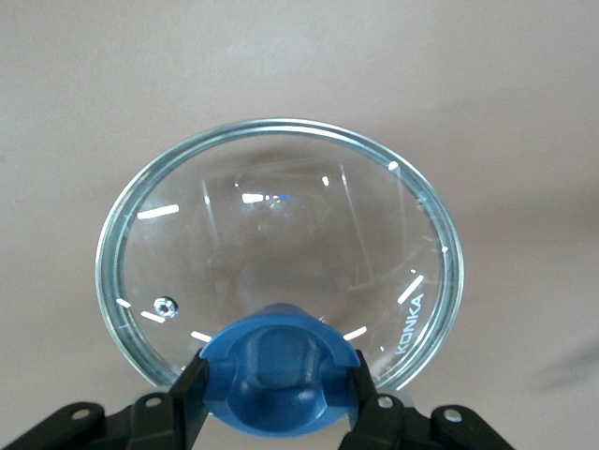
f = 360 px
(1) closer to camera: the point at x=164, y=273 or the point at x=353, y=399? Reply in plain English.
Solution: Looking at the point at x=164, y=273 and the point at x=353, y=399, the camera sits closer to the point at x=353, y=399.
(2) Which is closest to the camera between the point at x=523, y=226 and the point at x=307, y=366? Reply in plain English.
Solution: In the comparison between the point at x=523, y=226 and the point at x=307, y=366, the closer to the camera is the point at x=307, y=366.
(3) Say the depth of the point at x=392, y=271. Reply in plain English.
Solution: In camera coordinates, the point at x=392, y=271 has a depth of 27.6 centimeters.
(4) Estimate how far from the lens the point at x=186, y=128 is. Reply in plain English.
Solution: The point at x=186, y=128 appears at a camera distance of 25.4 centimeters.
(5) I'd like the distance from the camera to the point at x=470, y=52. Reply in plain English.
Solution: The camera sees the point at x=470, y=52 at a depth of 24.7 centimeters.
